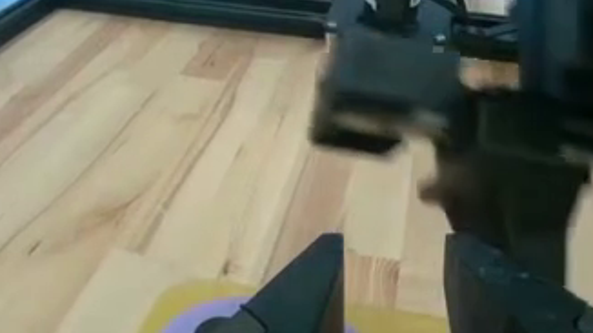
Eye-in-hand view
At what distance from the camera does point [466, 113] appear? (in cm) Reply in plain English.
Point [466, 113] has a depth from the camera of 15.1cm.
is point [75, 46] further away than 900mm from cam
No.
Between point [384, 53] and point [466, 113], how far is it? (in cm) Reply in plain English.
The segment joining point [466, 113] and point [384, 53] has a length of 2.7cm.
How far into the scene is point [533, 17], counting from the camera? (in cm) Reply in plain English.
Point [533, 17] appears at a camera distance of 17.3cm.
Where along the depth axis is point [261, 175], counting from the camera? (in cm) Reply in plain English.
The depth of point [261, 175] is 42.9cm.
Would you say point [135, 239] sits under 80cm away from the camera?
Yes.
